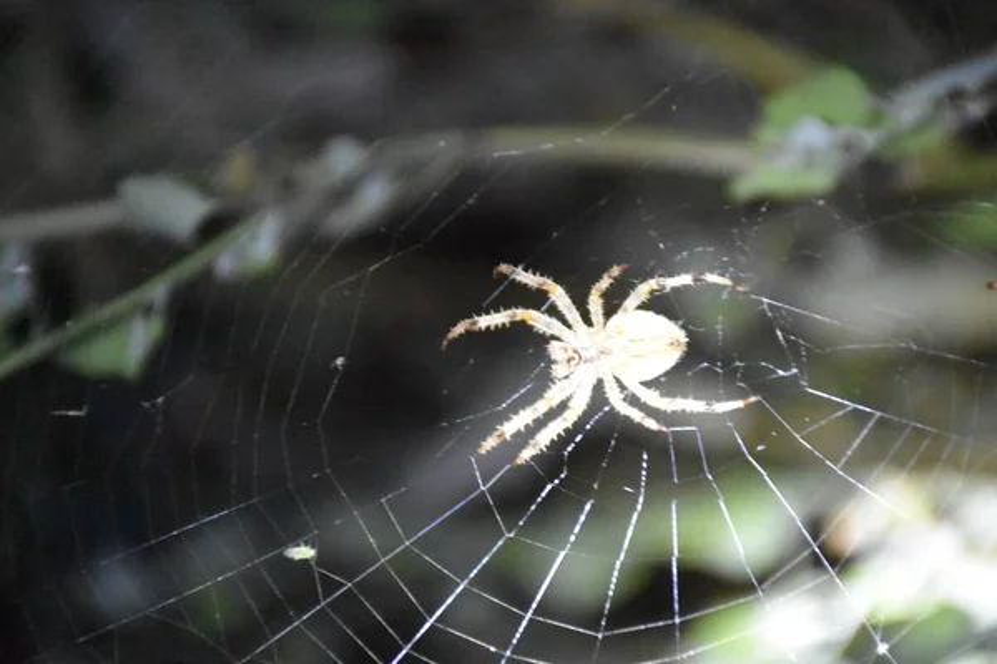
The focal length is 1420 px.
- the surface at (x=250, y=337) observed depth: 27.8 cm
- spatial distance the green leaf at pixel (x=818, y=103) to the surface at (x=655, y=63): 6.8 cm
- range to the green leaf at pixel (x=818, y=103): 24.1 cm
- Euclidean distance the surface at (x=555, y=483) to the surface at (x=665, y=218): 5.5 cm
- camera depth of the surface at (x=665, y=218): 27.1 cm
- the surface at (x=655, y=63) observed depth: 30.4 cm
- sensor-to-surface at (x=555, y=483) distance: 26.0 cm
